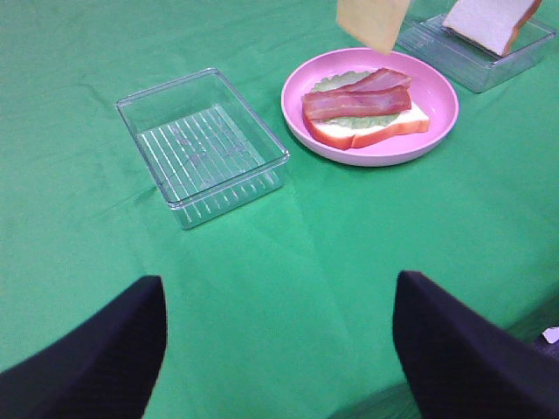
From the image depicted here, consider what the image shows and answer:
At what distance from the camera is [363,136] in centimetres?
49.5

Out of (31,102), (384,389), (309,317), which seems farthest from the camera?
(31,102)

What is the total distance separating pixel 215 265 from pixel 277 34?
1.399ft

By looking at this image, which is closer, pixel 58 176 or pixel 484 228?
pixel 484 228

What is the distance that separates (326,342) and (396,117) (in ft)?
0.910

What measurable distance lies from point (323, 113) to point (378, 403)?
0.307 metres

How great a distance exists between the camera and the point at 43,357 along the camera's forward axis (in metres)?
0.078

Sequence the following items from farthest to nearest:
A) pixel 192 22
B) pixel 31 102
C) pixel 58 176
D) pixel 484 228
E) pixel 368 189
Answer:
pixel 192 22 → pixel 31 102 → pixel 58 176 → pixel 368 189 → pixel 484 228

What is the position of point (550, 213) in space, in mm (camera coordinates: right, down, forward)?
(275, 23, 440)

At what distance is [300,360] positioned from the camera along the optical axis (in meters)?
0.353

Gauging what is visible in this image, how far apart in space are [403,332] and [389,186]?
37.0 centimetres

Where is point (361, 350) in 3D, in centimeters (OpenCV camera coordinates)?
(6.8, 13.2, 35.7)

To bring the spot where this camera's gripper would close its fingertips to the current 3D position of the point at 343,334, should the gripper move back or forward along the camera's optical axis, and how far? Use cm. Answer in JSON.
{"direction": "forward", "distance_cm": 24.4}

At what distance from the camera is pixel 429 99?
21.54 inches

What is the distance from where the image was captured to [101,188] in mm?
486

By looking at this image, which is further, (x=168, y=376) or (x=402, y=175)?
(x=402, y=175)

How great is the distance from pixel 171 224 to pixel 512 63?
0.468m

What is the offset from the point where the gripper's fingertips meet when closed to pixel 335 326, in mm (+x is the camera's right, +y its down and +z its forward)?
(50, 85, 249)

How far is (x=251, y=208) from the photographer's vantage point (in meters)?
0.458

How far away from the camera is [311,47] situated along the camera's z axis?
0.659 m

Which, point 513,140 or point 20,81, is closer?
point 513,140

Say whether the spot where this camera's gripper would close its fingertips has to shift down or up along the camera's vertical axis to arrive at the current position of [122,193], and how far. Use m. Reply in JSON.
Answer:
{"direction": "up", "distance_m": 0.028}

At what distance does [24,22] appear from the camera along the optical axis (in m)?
0.746

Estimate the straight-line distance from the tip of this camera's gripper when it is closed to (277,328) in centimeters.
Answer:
26.5

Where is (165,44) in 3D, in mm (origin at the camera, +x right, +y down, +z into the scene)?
(-176, -228, 681)

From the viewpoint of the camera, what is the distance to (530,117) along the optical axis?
0.534 m

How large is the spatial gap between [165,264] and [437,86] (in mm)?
391
